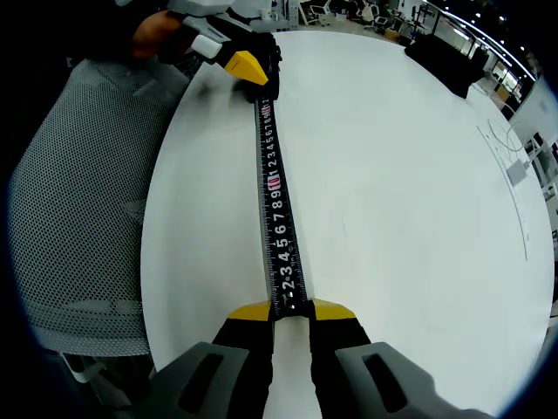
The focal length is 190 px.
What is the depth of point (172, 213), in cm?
15.5
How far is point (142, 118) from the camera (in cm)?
18.3
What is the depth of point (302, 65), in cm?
23.8
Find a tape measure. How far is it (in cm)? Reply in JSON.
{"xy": [282, 255], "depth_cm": 12.8}
